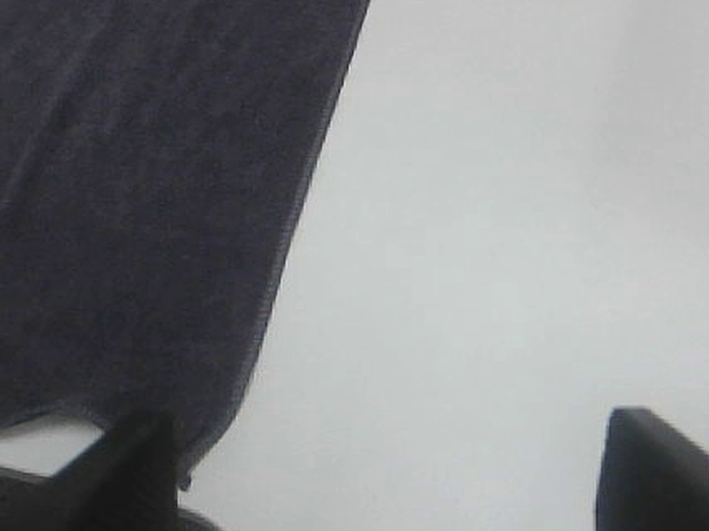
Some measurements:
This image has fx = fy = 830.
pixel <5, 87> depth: 44.6 centimeters
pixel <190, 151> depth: 41.8 centimeters
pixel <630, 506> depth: 11.3 centimeters
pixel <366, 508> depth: 32.5 centimeters
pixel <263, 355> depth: 36.1 centimeters
